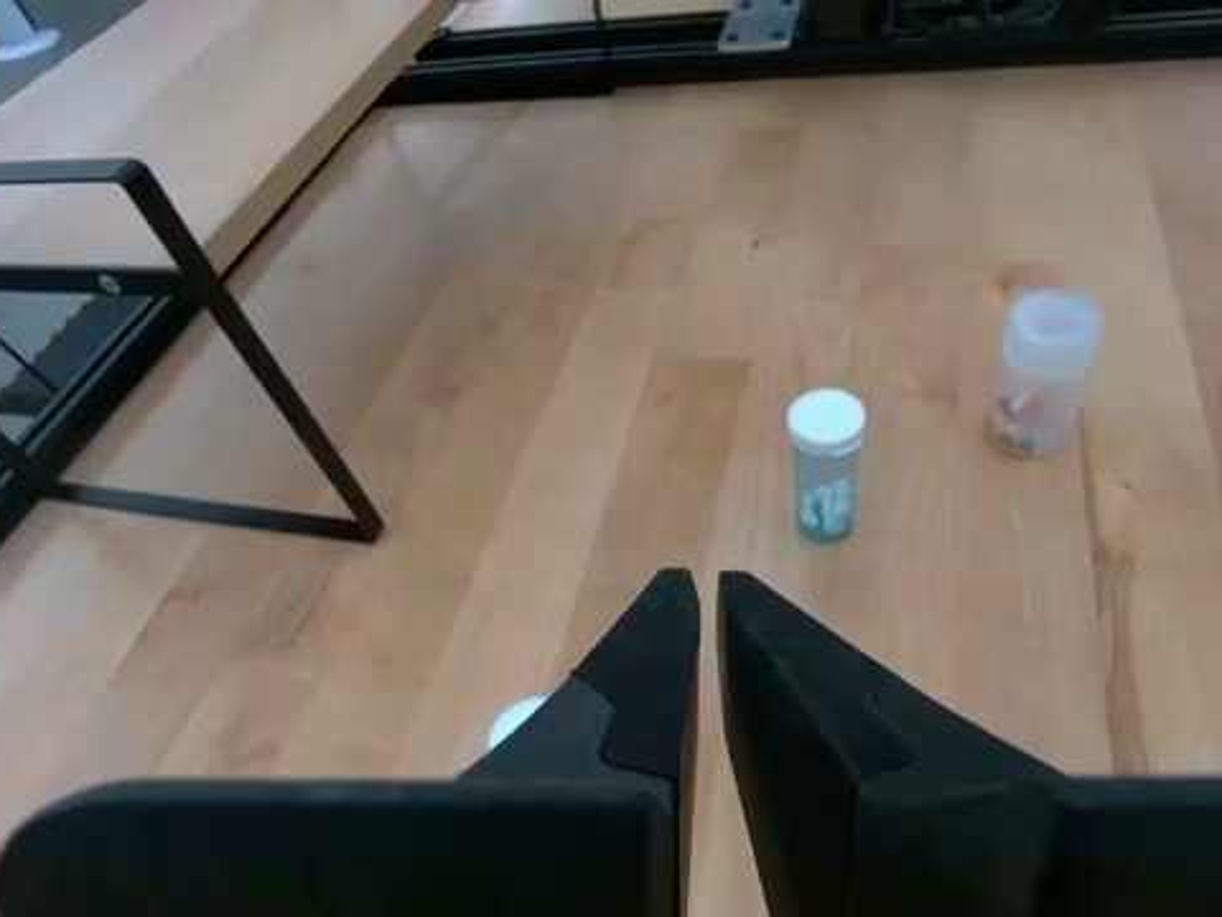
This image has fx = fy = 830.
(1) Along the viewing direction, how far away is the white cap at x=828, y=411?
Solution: About 28.4 centimetres from the camera.
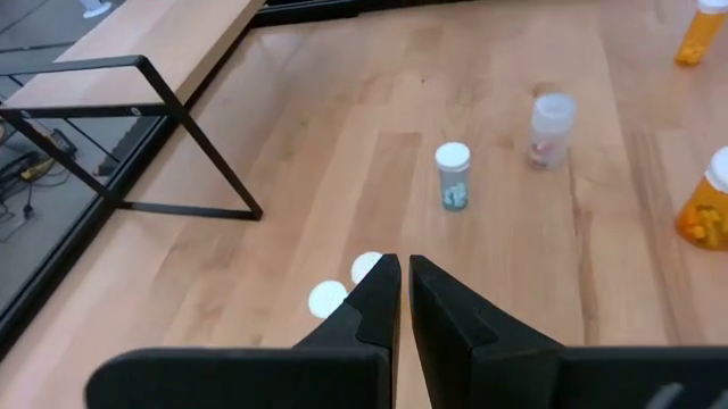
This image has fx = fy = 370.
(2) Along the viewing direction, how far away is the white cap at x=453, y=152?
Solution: About 28.6 centimetres from the camera.
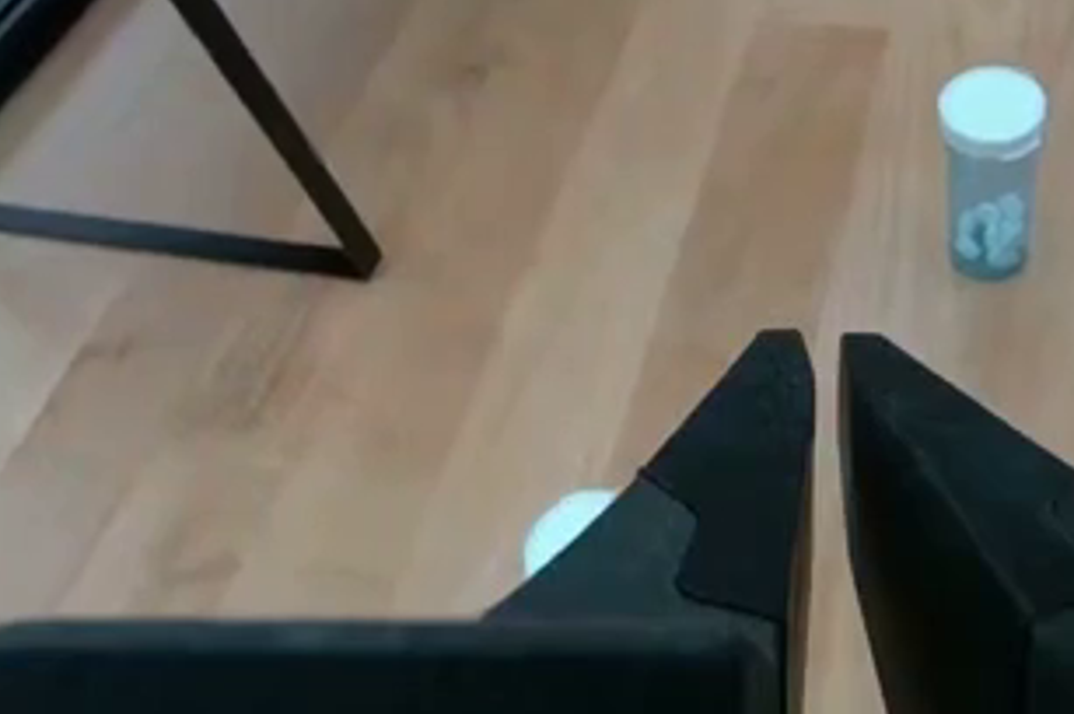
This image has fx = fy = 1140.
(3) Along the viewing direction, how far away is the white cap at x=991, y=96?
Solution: About 28.3 centimetres from the camera.
